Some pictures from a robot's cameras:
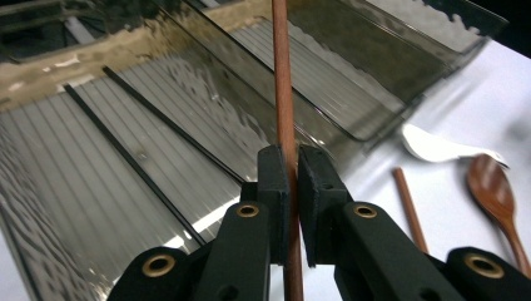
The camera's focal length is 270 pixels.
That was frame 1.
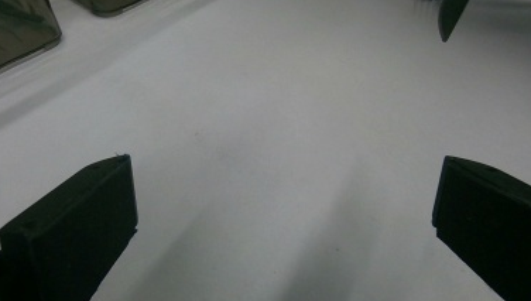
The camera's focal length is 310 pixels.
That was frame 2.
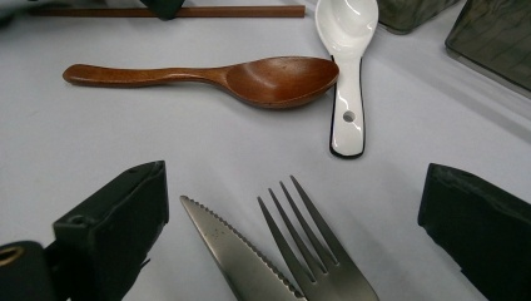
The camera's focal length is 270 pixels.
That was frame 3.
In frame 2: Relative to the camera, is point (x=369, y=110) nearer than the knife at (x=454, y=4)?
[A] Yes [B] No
A
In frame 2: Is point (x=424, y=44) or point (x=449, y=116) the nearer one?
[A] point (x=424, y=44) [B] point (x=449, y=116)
B
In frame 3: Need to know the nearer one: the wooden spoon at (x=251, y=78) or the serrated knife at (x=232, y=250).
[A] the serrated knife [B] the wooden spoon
A
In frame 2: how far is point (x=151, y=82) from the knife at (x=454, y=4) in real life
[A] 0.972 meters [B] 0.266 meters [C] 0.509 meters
B
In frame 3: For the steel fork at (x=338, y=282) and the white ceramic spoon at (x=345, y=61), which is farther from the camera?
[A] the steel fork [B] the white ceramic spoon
B
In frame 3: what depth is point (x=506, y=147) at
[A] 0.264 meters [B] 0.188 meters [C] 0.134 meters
C
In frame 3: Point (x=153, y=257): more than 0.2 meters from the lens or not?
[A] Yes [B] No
B
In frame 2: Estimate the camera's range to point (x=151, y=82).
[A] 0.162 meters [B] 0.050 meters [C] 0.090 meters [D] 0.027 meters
A
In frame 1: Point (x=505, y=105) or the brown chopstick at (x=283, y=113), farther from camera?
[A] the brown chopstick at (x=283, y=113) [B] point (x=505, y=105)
B
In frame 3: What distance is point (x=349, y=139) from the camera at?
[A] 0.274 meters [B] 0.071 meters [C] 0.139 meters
C
